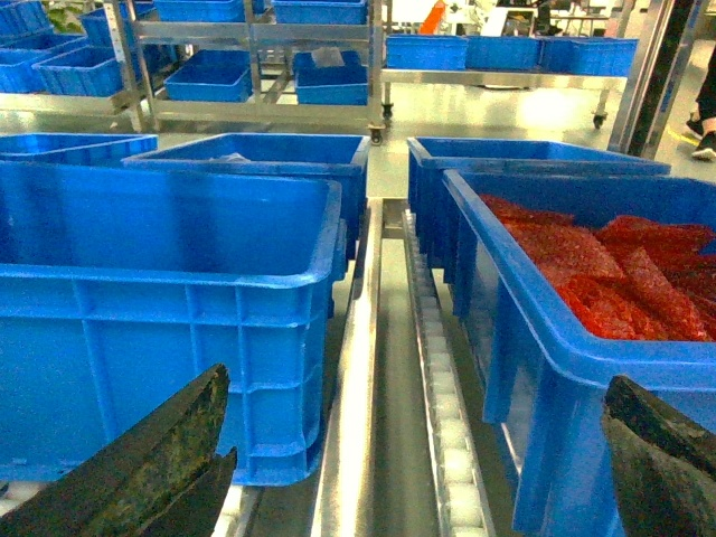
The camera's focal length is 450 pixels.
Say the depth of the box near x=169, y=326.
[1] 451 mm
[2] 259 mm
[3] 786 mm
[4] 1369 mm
2
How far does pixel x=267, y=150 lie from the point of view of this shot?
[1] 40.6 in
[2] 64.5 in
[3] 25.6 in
1
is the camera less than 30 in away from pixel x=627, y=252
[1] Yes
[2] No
1
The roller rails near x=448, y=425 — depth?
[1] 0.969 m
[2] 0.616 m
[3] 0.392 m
3
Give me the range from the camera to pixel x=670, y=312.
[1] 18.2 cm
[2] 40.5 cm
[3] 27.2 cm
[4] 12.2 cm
2
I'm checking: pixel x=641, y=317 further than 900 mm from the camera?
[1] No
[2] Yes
1
